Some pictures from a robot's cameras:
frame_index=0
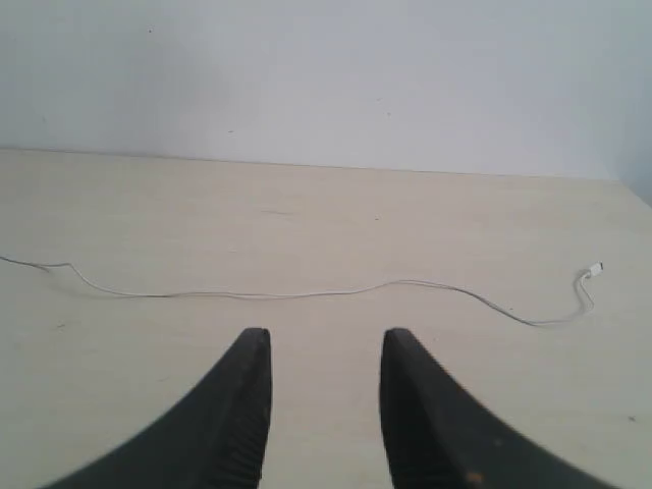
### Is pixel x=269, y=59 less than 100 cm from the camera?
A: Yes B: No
A

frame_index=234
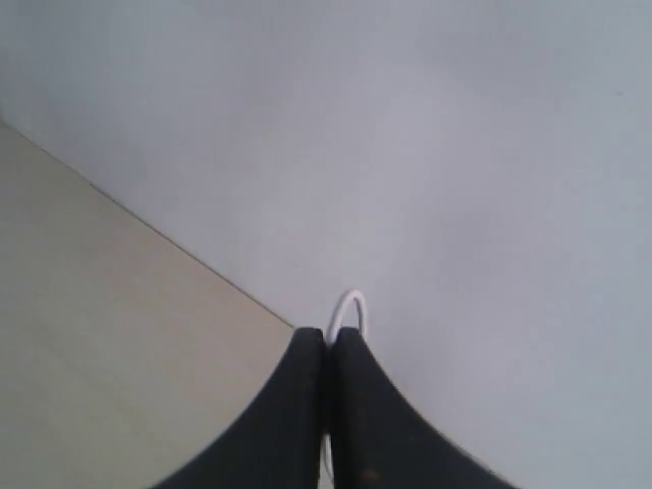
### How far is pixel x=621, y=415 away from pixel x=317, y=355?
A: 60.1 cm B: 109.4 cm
A

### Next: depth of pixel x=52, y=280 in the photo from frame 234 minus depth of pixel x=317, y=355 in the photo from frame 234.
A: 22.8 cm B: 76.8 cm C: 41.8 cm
B

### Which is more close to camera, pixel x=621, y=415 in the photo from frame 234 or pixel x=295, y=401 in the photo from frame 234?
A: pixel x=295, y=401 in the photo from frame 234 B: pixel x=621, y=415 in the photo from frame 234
A

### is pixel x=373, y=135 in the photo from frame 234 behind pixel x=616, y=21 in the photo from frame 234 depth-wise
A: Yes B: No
A

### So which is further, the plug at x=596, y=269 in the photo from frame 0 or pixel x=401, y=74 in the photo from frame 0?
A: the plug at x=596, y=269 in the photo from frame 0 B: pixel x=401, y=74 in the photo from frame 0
B

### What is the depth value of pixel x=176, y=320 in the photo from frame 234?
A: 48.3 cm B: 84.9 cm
B

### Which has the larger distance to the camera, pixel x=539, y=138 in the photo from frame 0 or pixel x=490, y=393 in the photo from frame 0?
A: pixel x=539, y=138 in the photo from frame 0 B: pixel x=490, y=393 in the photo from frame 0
A

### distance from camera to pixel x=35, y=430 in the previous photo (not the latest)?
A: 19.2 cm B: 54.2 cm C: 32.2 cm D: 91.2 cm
C

